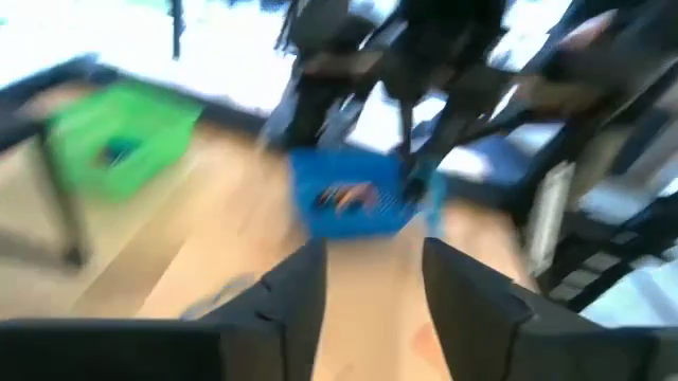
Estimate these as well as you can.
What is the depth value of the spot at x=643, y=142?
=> 286.0 cm
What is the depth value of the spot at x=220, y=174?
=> 45.5 cm
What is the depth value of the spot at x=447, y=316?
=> 8.6 cm
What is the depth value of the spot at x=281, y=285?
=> 7.2 cm
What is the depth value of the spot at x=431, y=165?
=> 19.7 cm
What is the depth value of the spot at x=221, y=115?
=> 54.8 cm
